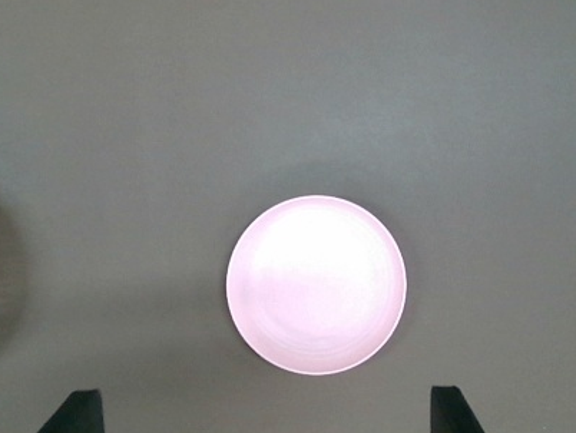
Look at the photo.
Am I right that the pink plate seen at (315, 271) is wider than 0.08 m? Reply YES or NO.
YES

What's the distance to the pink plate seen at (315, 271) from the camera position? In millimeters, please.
About 621 mm from the camera.

